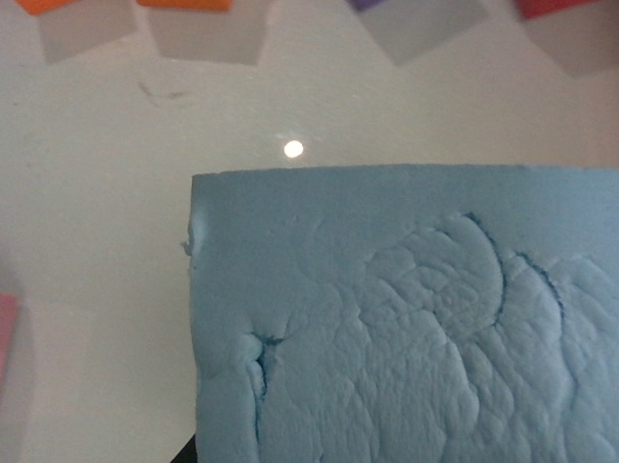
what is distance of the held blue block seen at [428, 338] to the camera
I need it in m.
Around 0.056m.
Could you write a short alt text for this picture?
A wrinkled blue foam-like block seen close up above a pale, shiny surface with colourful pieces around the edges.
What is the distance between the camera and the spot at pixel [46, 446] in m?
Around 0.228m.
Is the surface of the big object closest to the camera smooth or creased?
It is creased and wrinkled, with a few deeper cracks.
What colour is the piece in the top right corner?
Red.
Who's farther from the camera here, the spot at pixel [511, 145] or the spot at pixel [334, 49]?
The spot at pixel [334, 49].
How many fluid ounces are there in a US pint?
There are 16 US fluid ounces in a US pint.
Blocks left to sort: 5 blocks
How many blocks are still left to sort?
5 blocks.
